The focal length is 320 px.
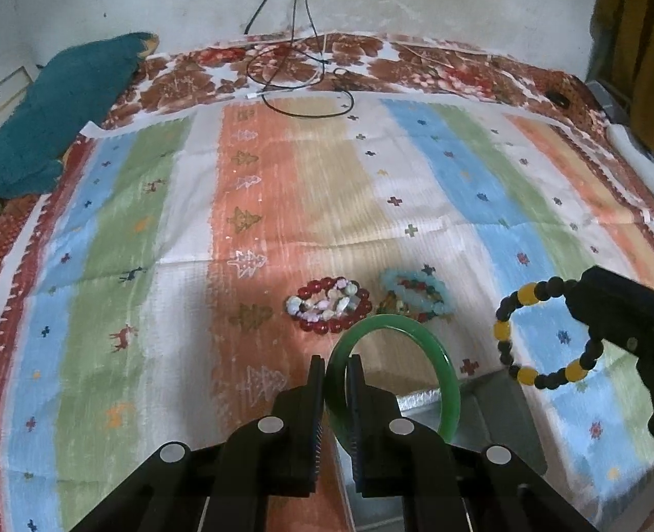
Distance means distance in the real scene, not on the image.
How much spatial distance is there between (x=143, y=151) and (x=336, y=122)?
0.35 metres

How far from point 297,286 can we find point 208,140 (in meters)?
0.33

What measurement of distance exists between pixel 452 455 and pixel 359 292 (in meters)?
0.25

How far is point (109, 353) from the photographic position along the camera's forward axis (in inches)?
9.80

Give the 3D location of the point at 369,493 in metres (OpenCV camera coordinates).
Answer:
(0.010, 0.054, 0.061)

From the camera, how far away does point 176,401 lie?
22.6 centimetres

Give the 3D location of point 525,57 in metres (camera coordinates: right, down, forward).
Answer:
(0.718, -0.793, 0.803)

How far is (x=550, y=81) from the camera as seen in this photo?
0.76m

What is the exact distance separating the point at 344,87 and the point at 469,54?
53.3 centimetres

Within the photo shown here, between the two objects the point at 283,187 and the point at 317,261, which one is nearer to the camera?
the point at 317,261

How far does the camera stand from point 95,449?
187mm

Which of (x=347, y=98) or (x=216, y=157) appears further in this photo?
(x=347, y=98)

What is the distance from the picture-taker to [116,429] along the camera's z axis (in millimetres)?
203

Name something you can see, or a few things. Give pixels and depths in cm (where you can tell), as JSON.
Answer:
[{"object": "striped cloth", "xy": [278, 208], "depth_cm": 37.6}, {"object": "teal cushion", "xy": [53, 115]}, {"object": "pale blue bracelet", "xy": [413, 291]}, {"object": "green bangle", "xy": [446, 376]}, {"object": "grey metal box", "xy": [503, 412], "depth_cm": 21.3}, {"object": "red bead bracelet", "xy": [330, 305]}]

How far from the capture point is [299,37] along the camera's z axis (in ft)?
2.41

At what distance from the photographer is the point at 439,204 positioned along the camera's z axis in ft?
1.29

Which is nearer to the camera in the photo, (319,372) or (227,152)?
(319,372)

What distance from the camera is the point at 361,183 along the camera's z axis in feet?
1.35
